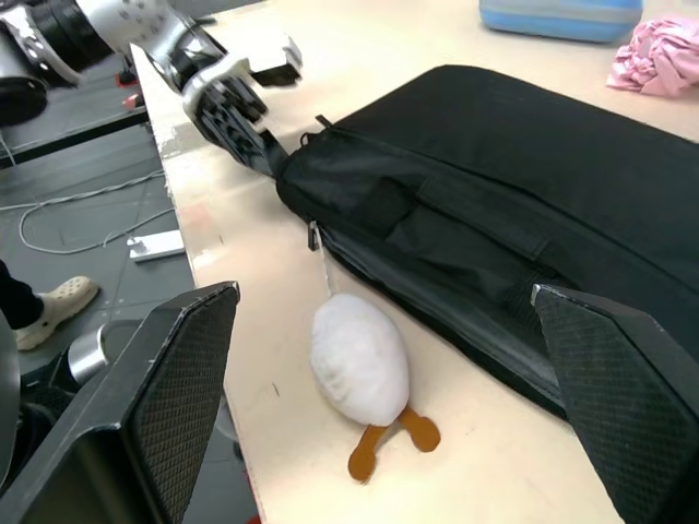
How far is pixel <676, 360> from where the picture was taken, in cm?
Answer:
The depth is 6.6 cm.
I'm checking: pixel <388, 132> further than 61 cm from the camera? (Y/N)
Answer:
N
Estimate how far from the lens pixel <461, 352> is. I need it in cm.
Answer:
Pixel <461, 352> sits about 27.3 cm away.
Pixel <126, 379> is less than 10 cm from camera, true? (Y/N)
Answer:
Y
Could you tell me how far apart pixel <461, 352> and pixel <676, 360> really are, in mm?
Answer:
Estimated: 213 mm.
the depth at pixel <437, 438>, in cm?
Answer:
Roughly 23.8 cm.
